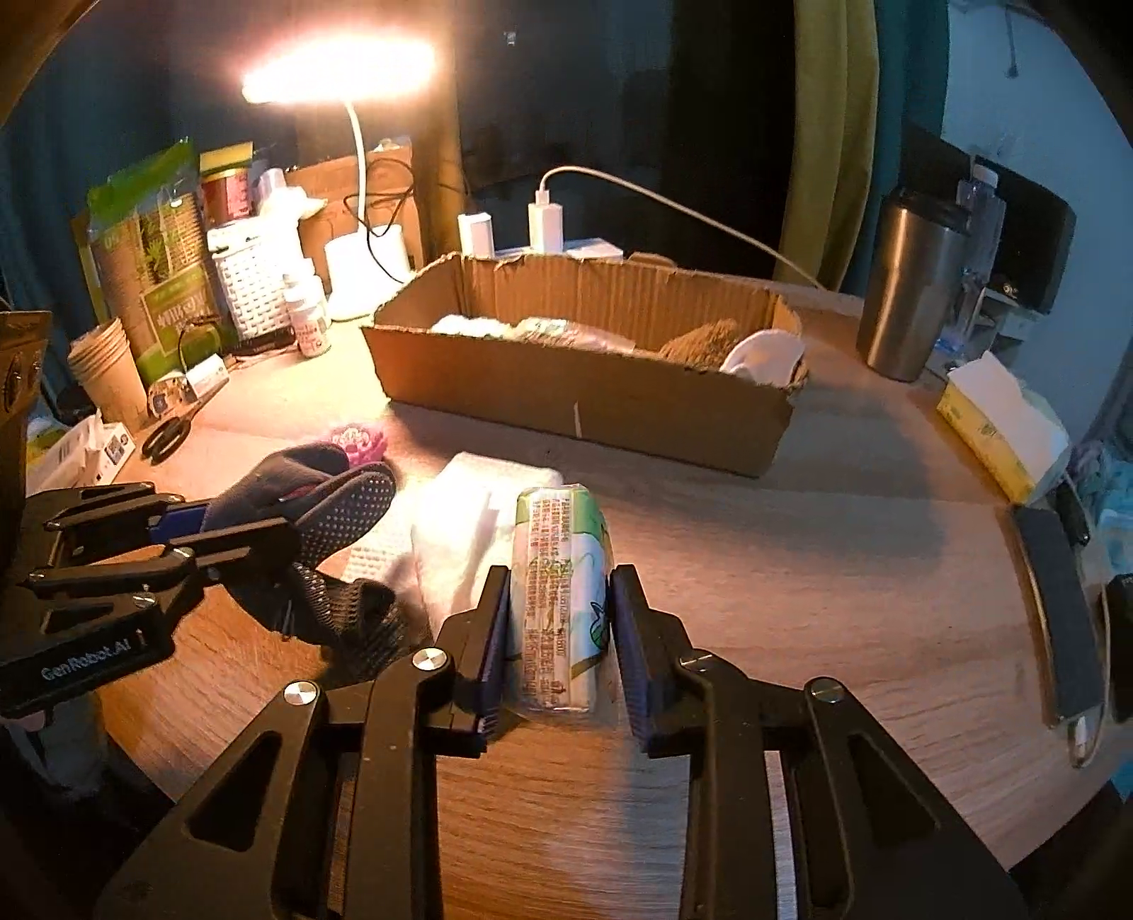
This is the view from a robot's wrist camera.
Estimate depth: the steel tumbler near (914, 284). I need it in mm.
Roughly 240 mm.
How wide does the hand have to open to take the green-and-white tissue pack near (564, 588), in mm?
Approximately 25 mm.
Need depth of the green-and-white tissue pack near (564, 588) from the camera. I need it in mm.
It's about 105 mm away.
